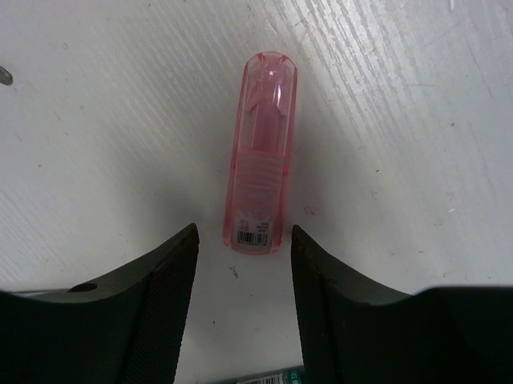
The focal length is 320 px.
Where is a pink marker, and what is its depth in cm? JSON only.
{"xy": [264, 130], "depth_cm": 12.3}
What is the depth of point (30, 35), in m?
0.128
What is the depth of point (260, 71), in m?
0.116
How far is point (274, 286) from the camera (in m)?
0.163
